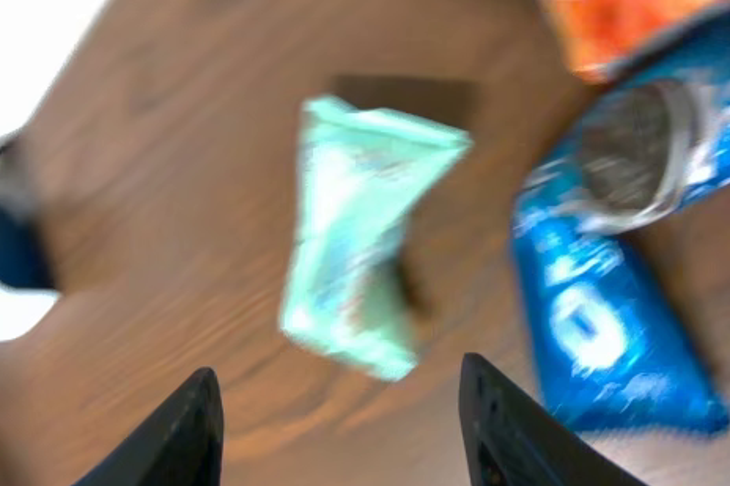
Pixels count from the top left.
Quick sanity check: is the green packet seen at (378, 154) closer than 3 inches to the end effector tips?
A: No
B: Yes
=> A
